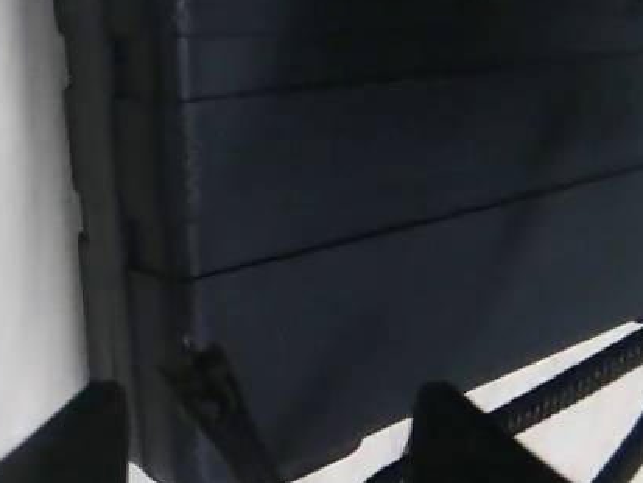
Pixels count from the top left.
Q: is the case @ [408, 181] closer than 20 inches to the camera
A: Yes.
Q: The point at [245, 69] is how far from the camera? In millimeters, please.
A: Looks like 160 millimeters.
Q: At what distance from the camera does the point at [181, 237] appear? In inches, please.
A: Approximately 6 inches.
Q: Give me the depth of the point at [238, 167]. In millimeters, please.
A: Roughly 165 millimeters from the viewpoint.
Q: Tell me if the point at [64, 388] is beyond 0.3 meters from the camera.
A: No.
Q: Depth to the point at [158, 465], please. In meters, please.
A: That's 0.18 meters.
